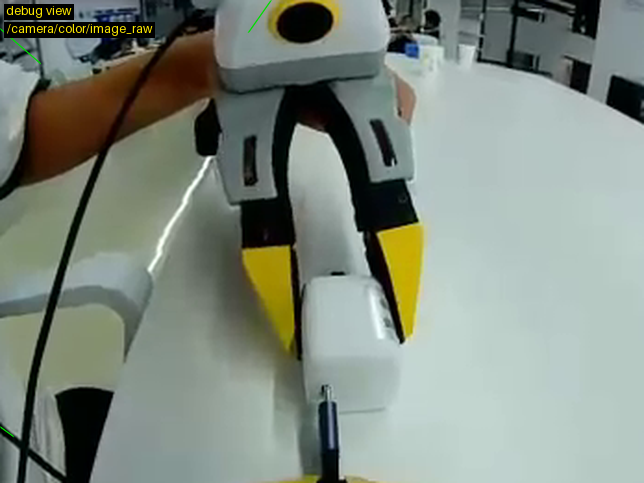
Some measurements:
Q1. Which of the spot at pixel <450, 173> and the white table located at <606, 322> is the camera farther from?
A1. That would be the spot at pixel <450, 173>.

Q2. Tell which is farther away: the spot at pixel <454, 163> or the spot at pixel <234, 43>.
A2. The spot at pixel <454, 163>, I'd say.

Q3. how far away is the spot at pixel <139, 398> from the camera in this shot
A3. I'd say 0.153 meters.

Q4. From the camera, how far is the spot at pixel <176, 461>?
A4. Approximately 0.128 meters.

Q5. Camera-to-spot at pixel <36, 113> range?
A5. The depth is 0.260 meters.

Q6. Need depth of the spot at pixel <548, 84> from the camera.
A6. Somewhere near 1.343 meters.

